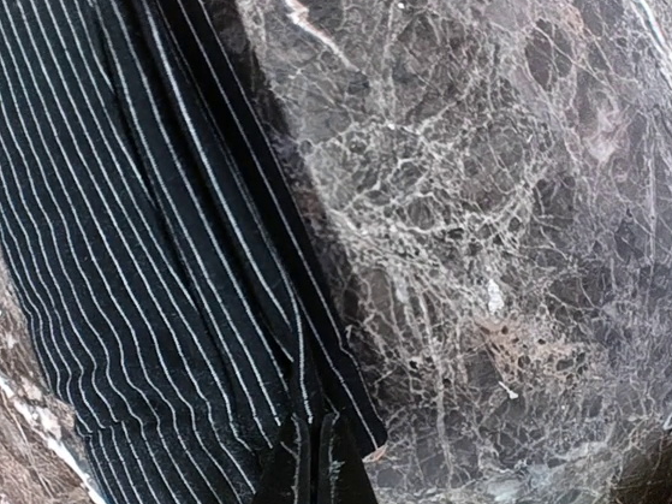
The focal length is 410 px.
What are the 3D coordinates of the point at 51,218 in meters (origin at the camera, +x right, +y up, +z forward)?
(-0.084, 0.010, 0.101)

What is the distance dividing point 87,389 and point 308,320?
0.248 feet

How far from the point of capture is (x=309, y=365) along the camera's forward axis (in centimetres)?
10.2

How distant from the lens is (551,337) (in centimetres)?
10.4

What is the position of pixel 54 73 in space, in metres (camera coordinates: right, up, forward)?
(-0.084, 0.054, 0.096)

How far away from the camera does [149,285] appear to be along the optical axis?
10.2 centimetres

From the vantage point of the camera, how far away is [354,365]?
4.23 inches

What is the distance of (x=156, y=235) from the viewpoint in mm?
100

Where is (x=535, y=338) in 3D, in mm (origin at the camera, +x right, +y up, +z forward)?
(56, -24, 105)

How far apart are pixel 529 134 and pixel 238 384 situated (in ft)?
0.330

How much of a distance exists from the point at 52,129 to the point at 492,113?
0.124m

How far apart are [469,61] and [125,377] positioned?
0.424ft

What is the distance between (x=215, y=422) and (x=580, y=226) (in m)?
0.115

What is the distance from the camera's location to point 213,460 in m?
0.106

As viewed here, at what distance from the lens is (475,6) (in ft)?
0.301

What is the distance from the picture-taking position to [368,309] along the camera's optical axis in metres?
0.106

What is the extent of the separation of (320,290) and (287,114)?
4.5cm

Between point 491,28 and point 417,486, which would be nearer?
point 491,28

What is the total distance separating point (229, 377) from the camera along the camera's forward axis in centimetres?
10.4

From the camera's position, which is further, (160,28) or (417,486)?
(417,486)
